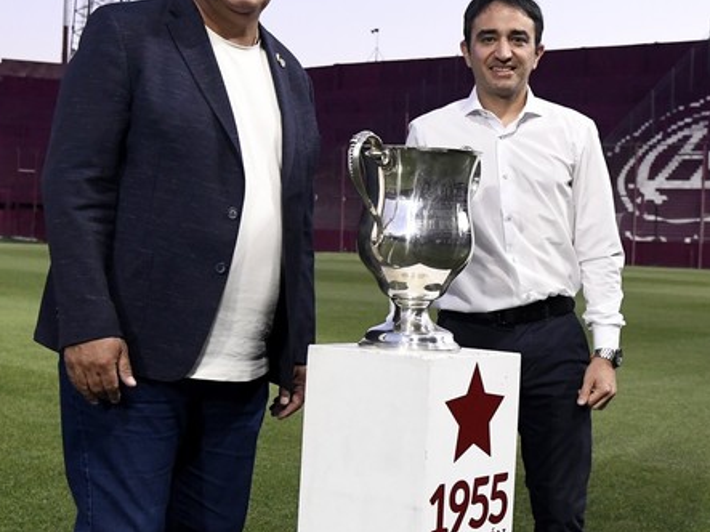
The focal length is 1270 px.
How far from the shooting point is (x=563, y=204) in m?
3.30

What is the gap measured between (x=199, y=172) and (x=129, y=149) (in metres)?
0.15

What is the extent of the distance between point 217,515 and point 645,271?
29.0m

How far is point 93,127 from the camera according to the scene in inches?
101

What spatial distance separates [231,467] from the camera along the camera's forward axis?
9.36 feet

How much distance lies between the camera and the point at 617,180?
138ft

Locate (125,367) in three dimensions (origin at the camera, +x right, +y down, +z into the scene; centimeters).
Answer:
(-46, 20, 257)

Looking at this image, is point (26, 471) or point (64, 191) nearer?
point (64, 191)

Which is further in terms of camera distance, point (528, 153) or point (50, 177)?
point (528, 153)

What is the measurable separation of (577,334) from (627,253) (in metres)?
34.9

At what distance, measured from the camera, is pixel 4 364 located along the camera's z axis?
8.74 m

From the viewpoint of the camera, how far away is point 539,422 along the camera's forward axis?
327cm

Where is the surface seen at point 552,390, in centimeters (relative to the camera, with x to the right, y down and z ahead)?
(50, 32, 325)

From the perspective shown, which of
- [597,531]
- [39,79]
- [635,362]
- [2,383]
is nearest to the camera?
[597,531]

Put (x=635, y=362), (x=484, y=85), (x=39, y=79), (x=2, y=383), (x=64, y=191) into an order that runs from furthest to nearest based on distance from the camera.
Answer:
(x=39, y=79)
(x=635, y=362)
(x=2, y=383)
(x=484, y=85)
(x=64, y=191)

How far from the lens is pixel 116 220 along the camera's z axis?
8.65 feet

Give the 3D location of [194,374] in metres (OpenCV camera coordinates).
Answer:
(-0.33, 0.23, 2.69)

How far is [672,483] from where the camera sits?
564 centimetres

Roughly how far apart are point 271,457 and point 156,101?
356cm

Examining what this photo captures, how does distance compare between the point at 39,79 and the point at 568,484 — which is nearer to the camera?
the point at 568,484

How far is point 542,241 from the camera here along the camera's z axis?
10.8ft

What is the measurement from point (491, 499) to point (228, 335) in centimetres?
66

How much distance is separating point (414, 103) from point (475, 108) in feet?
159
